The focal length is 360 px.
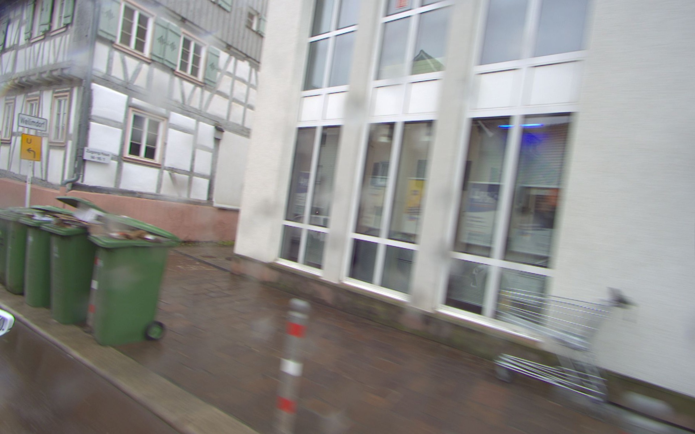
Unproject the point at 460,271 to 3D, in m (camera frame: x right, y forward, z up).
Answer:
(1.64, 5.25, -0.63)

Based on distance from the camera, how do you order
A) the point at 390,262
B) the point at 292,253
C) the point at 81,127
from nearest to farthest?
the point at 390,262
the point at 292,253
the point at 81,127

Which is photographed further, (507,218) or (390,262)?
(390,262)

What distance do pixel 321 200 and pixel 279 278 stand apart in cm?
171

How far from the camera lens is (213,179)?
12.2m

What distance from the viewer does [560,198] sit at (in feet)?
14.9

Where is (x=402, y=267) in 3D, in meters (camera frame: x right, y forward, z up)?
(0.89, 5.90, -0.65)

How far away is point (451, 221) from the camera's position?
16.6 ft

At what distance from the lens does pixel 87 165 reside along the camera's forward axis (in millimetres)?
9285

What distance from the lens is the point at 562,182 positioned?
4.60m

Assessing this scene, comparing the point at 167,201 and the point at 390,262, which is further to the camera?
the point at 167,201

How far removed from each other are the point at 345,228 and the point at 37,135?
10.6 metres

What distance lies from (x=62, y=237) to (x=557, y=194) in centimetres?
571

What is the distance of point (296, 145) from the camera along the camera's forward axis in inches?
284

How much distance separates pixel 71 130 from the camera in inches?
363

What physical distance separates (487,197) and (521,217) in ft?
1.76

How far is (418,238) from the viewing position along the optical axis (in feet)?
16.8

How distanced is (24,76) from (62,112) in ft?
7.81

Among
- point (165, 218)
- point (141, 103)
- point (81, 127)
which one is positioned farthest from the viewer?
point (165, 218)

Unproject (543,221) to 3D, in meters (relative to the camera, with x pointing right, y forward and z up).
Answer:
(2.51, 4.62, 0.07)

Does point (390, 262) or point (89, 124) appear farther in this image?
point (89, 124)

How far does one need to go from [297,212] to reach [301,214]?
0.36 feet

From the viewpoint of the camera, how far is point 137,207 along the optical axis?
33.5 feet
